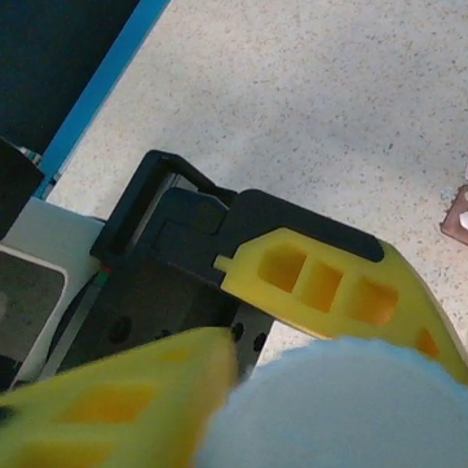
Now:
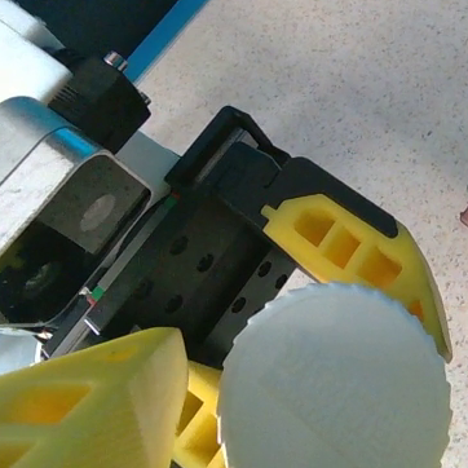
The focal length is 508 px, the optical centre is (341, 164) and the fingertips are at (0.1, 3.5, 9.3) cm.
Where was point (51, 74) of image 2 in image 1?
out of view
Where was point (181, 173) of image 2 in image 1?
[110, 241]
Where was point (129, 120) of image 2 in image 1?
[15, 189]
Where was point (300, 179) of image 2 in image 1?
[254, 215]
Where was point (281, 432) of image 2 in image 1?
out of view
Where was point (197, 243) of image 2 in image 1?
[144, 321]
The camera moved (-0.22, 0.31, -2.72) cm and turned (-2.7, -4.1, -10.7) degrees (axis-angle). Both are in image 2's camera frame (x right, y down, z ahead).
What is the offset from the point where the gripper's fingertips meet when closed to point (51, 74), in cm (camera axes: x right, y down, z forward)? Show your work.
Same point in image 1: out of view, so can't triangulate
Depth ≈ 11.2 cm
Right of the camera = (x - centre x) · depth / focal length = (51 - 341) · 11.2 / 508 = -6.4 cm
Down from the camera = (y - centre y) · depth / focal length = (74 - 164) · 11.2 / 508 = -2.0 cm
Offset = (right, down, depth) - fingertips = (-6.4, -2.0, 11.2) - (0.1, 3.5, 9.3) = (-6.5, -5.5, 1.9) cm
Between the fingers? no
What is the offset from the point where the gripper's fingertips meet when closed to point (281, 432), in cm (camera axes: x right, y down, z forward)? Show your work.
Same point in image 1: out of view, so can't triangulate
Depth ≈ 8.5 cm
Right of the camera = (x - centre x) · depth / focal length = (281 - 341) · 8.5 / 508 = -1.0 cm
Down from the camera = (y - centre y) · depth / focal length = (432 - 164) · 8.5 / 508 = 4.5 cm
Offset = (right, down, depth) - fingertips = (-1.0, 4.5, 8.5) - (0.1, 3.5, 9.3) = (-1.1, 1.0, -0.8) cm
Between the fingers? yes
